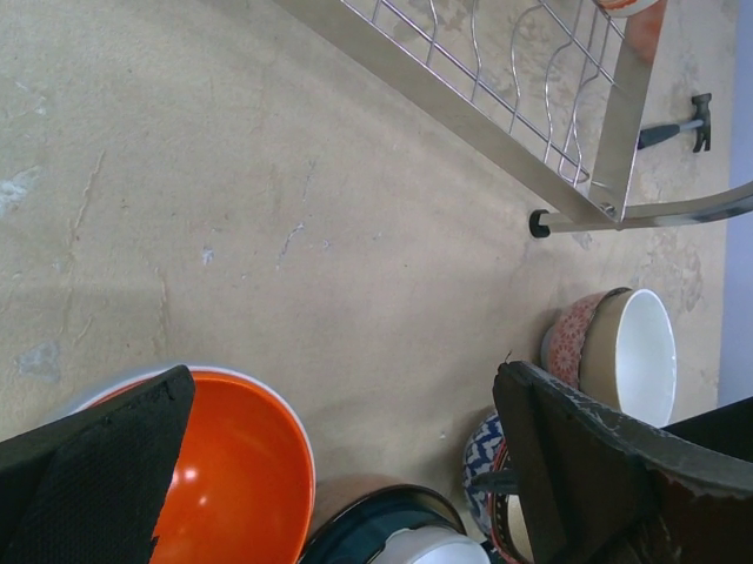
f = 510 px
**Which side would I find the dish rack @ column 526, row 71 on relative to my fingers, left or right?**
right

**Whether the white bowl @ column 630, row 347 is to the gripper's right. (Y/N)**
Y

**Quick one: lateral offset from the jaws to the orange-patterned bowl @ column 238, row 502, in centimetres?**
left by 5.5

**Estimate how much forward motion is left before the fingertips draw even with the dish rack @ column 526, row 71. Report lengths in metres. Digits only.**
0.312

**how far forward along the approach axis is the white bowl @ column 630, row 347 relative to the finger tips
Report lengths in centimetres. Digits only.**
16.4

